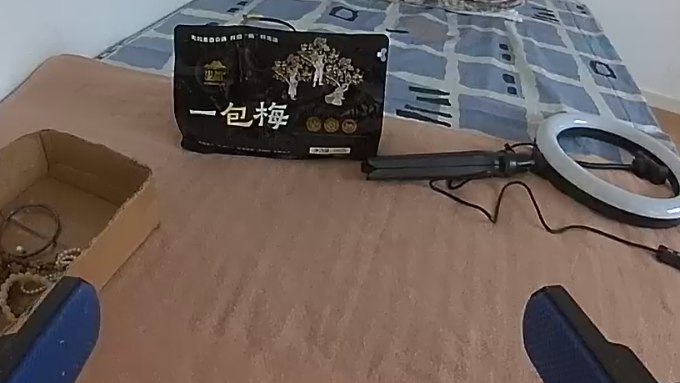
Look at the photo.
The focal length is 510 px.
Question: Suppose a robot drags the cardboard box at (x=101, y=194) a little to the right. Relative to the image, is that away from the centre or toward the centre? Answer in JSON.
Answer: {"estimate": "toward the centre"}

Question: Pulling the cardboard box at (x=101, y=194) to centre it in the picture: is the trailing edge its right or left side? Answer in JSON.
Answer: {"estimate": "left"}

